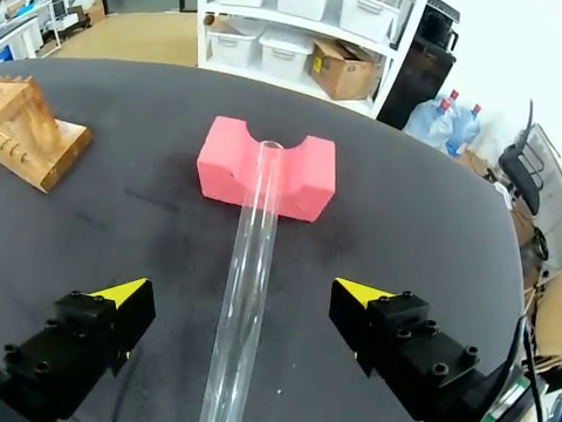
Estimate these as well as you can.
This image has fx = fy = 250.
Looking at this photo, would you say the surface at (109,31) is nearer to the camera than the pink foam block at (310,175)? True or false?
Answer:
false
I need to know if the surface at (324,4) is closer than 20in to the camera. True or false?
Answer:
false
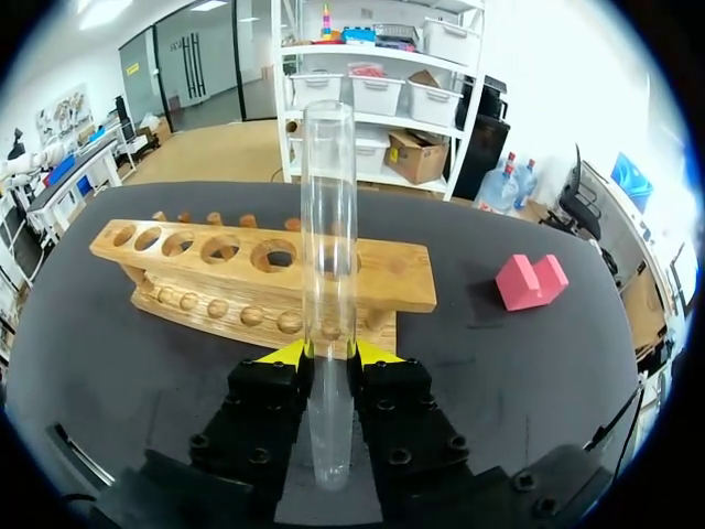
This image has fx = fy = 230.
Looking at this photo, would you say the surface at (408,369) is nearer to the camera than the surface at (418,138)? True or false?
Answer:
true
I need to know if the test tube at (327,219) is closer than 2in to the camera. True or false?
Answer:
false
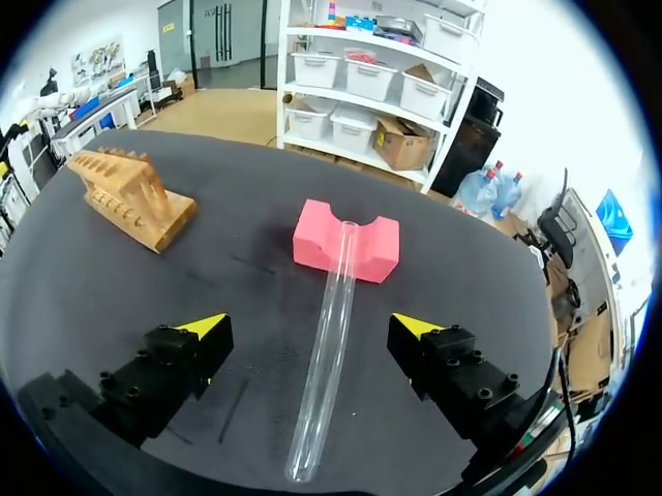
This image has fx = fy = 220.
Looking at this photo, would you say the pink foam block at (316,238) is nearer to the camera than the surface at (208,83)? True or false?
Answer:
true
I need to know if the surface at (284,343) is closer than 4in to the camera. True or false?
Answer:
false
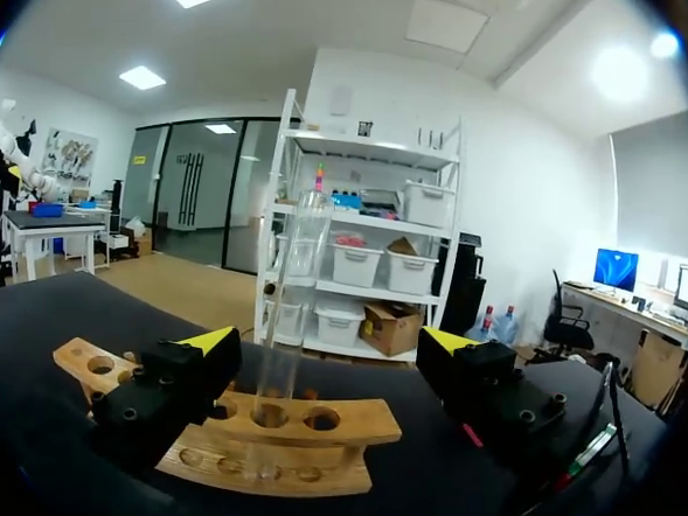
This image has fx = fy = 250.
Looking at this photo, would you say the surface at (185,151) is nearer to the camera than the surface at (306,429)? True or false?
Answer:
false
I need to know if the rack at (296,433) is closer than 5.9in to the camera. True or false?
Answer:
true
